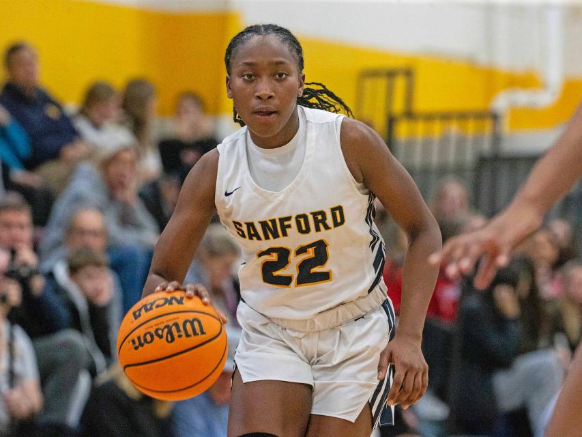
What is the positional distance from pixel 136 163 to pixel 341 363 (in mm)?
8326

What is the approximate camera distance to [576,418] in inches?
208

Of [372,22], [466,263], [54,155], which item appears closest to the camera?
[466,263]

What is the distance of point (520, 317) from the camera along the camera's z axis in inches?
680

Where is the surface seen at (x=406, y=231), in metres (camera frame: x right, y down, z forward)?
(0.45, 0.05, 7.60)

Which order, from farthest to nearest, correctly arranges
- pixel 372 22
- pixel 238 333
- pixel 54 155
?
pixel 372 22, pixel 54 155, pixel 238 333

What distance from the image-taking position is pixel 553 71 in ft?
97.4

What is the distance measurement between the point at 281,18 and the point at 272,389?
14.2m

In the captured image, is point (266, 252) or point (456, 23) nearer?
point (266, 252)

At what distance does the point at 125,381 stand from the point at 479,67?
1680cm

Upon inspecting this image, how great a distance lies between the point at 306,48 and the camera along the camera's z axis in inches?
781

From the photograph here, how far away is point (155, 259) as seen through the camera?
25.6 ft

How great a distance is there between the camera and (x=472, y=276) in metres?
17.7

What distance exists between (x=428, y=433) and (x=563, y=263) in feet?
15.7

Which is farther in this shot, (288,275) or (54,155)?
(54,155)

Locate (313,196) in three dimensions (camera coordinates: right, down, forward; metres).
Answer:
(0.09, -0.09, 7.54)

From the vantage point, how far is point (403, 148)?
25.6 m

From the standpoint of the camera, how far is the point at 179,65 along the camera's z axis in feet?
71.0

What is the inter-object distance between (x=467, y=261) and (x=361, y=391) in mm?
3216

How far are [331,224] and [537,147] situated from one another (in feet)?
66.0

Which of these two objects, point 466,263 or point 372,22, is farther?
point 372,22

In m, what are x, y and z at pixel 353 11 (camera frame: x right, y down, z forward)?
(0.76, -2.53, 23.92)

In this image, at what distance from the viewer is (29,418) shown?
12.4 m
